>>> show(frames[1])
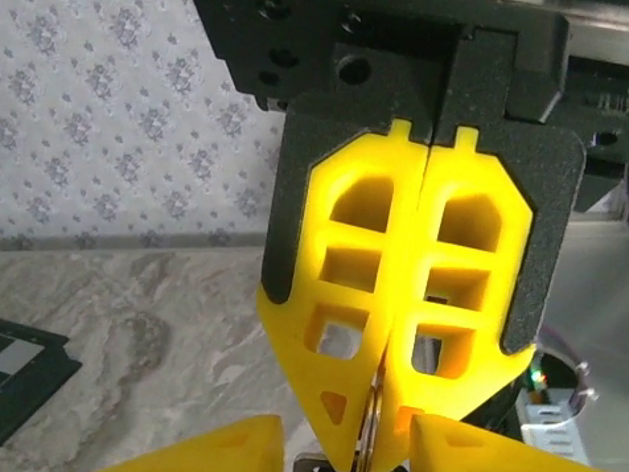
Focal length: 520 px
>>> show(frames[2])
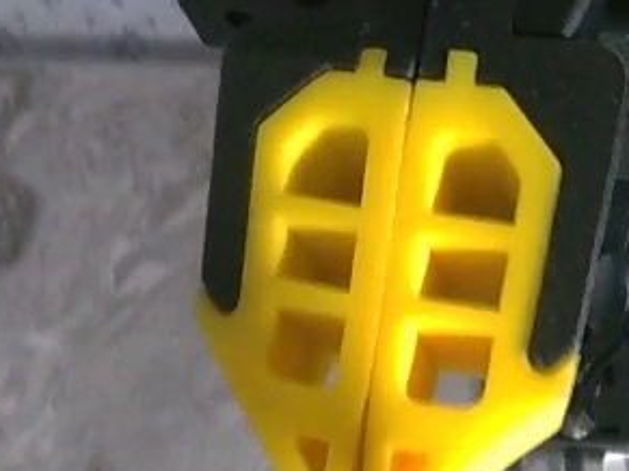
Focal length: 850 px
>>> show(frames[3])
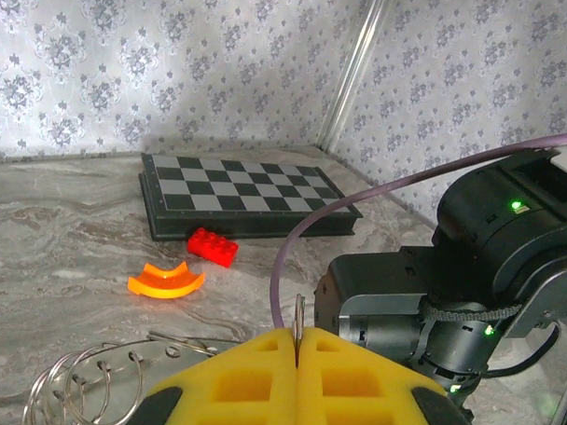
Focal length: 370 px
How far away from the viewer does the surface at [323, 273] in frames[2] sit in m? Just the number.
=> 0.117
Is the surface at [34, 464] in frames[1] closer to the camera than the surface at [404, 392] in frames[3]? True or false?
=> false
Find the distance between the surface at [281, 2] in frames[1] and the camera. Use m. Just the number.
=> 0.099
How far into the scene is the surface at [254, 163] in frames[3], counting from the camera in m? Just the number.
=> 0.704
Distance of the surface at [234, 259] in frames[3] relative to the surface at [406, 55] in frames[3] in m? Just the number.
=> 0.662
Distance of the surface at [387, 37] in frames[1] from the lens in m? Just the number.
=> 0.099
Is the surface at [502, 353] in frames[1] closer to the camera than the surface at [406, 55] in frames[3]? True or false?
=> true
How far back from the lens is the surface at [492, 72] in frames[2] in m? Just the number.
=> 0.103
